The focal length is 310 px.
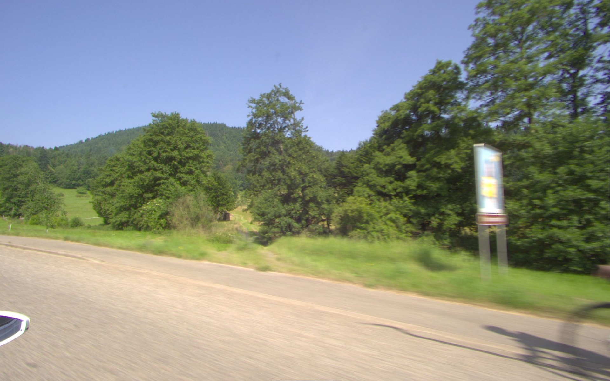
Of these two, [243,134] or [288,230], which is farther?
[243,134]

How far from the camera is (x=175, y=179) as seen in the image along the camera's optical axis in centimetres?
5110

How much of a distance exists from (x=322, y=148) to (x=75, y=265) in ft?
97.1

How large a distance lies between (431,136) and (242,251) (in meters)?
27.6

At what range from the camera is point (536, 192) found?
19722 millimetres

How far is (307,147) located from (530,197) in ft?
66.7

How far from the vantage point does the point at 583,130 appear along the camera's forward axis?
60.2 ft

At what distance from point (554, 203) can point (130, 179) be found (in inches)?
2265

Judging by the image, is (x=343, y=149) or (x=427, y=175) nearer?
(x=427, y=175)

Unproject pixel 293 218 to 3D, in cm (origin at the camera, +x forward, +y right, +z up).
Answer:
(3489, -129, -245)

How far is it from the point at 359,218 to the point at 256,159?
594 inches

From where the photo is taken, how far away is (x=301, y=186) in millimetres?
32469

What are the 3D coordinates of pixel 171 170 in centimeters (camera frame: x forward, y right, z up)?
(5258, -2260, 423)

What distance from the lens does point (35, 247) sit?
8941mm

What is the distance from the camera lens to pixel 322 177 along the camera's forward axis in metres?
37.0

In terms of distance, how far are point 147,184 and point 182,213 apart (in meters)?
15.1

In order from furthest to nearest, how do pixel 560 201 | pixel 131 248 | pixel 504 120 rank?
1. pixel 504 120
2. pixel 560 201
3. pixel 131 248

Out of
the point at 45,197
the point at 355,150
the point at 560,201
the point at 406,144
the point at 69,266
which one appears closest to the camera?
the point at 69,266

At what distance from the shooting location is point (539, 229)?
18.8 metres

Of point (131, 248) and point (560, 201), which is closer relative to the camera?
point (131, 248)

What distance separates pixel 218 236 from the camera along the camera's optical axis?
35050 millimetres

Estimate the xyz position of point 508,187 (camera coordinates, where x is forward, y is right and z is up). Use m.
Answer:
(21.21, 13.78, 0.55)

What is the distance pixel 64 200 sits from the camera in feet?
235
